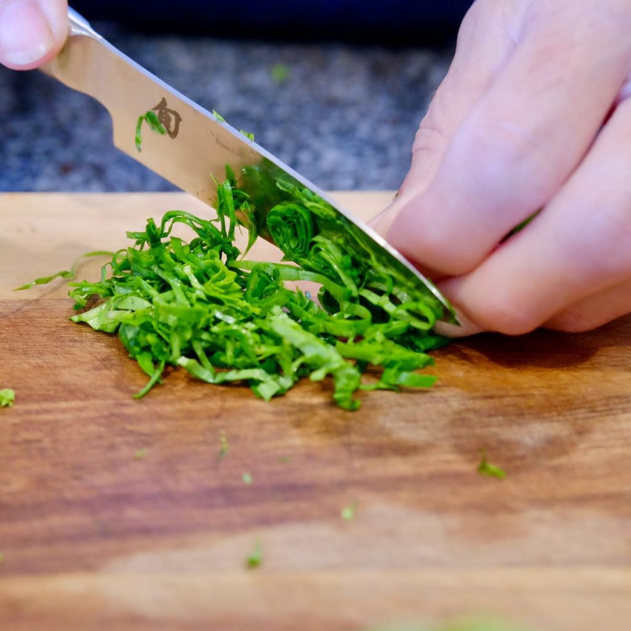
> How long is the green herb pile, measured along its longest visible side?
Approximately 3.5 in
